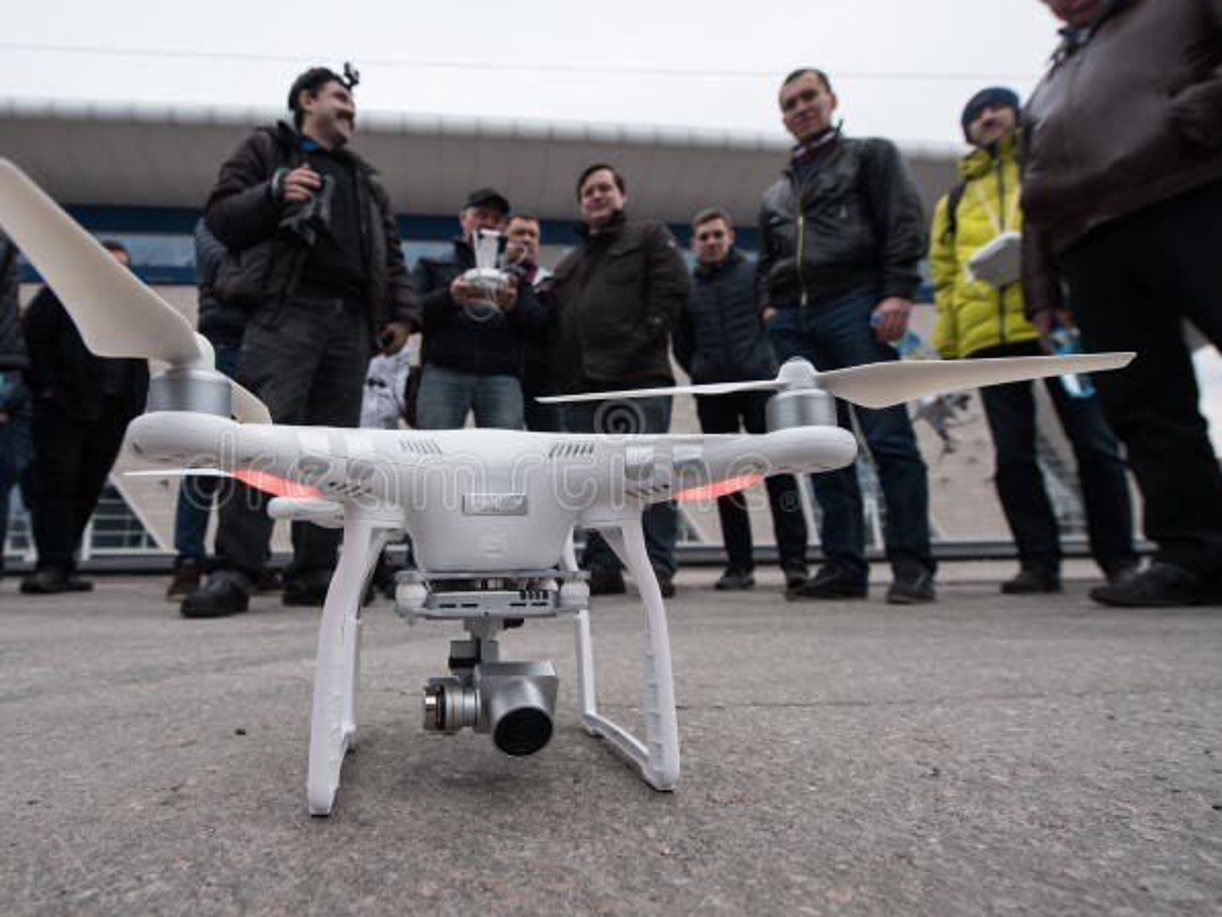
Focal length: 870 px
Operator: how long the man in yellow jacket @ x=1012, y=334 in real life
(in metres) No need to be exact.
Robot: 1.5
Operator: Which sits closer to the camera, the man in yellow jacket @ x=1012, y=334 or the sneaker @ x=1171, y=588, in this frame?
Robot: sneaker
